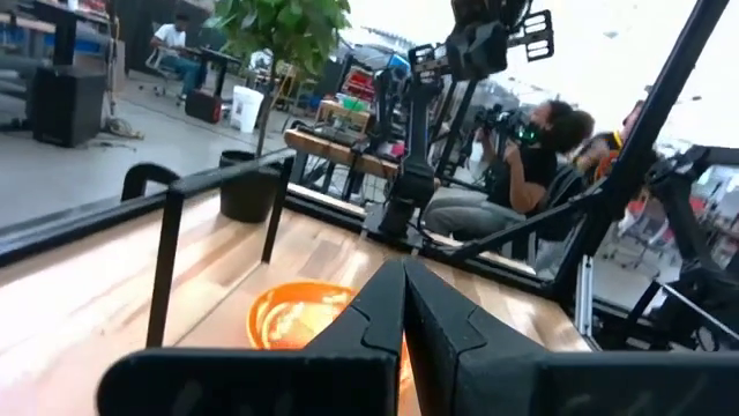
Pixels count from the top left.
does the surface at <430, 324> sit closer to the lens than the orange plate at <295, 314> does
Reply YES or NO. YES
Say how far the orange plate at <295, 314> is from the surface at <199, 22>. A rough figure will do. Approx. 579 centimeters
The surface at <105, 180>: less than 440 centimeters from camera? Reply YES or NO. YES
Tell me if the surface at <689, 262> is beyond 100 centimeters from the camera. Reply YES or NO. NO
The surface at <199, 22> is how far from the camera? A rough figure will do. Approx. 500 centimeters
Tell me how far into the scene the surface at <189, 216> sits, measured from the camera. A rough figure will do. Approx. 60 centimeters
